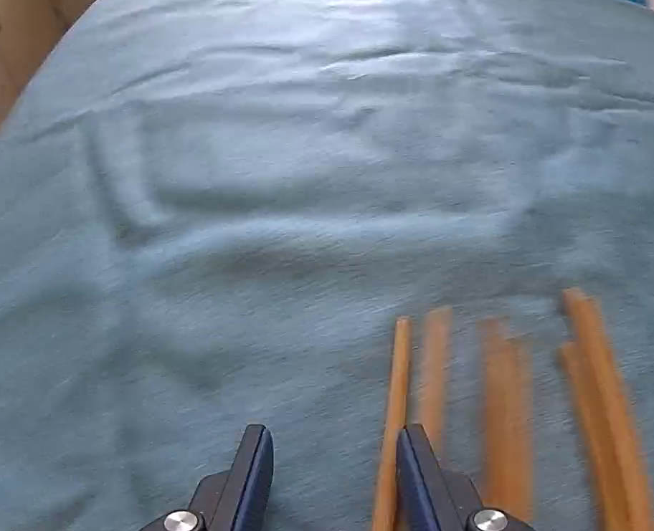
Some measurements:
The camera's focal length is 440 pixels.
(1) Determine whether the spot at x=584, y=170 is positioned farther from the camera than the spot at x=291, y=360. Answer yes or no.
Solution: Yes
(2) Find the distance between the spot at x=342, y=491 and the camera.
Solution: 12.1 centimetres
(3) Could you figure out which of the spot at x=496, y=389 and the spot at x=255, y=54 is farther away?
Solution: The spot at x=255, y=54
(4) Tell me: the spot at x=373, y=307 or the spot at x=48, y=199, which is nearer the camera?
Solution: The spot at x=373, y=307
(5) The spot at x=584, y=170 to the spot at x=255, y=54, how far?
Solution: 19.6 centimetres
